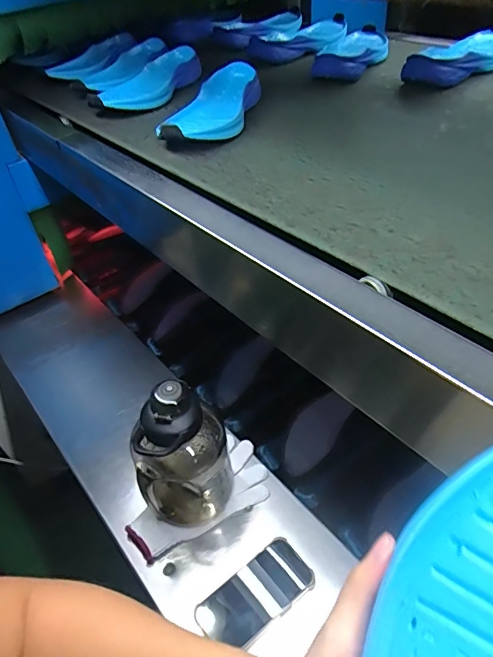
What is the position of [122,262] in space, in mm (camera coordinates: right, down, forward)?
(-323, -173, 1193)

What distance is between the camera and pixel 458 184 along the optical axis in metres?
0.506

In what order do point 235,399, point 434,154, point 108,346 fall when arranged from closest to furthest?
point 434,154 → point 235,399 → point 108,346

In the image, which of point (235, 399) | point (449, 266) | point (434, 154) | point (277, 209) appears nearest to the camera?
point (449, 266)

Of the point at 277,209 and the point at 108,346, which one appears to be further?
the point at 108,346

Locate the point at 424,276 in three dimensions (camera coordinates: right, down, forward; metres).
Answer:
(0.151, -0.044, 0.387)

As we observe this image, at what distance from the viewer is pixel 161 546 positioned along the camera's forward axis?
0.628 meters

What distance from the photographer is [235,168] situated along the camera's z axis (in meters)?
0.572

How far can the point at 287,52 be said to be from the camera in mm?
902

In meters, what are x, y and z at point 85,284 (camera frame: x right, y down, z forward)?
(-0.402, -0.109, 1.140)

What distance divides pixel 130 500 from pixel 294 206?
484 mm

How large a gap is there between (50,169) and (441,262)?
0.685 m

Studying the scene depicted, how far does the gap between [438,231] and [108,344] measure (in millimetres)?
708

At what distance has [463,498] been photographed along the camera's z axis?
0.208 m

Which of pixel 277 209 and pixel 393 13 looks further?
pixel 393 13

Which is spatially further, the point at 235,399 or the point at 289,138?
the point at 235,399

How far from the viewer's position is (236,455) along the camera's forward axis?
2.386 feet

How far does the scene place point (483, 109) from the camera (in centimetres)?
65.6

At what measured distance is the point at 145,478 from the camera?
1.913ft

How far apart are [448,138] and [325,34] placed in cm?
52.1

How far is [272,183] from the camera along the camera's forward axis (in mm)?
541

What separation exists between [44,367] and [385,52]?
2.933 ft

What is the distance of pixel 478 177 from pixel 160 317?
67.2cm
